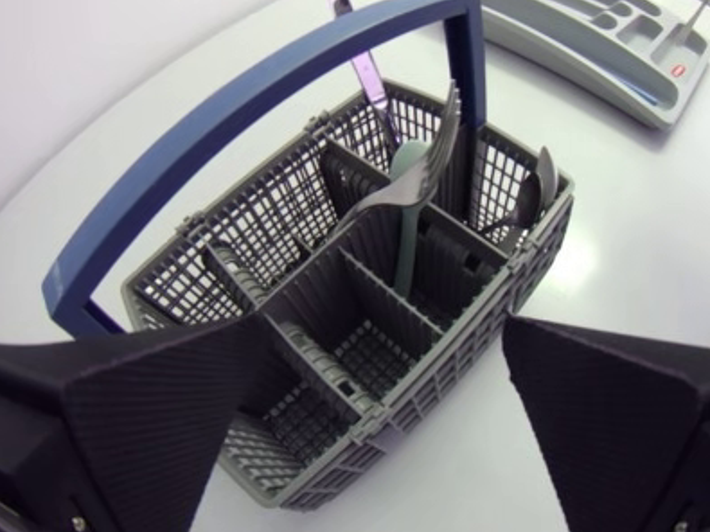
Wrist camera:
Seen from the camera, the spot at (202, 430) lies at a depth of 7.6 cm.
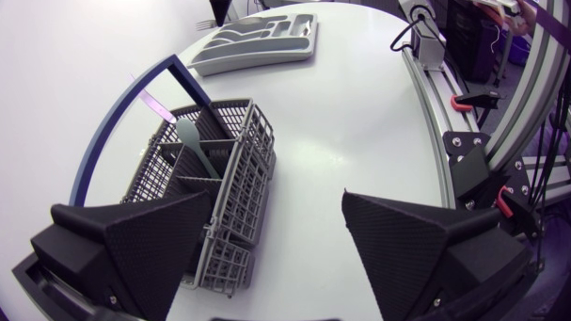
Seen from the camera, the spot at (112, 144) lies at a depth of 52.3 cm.
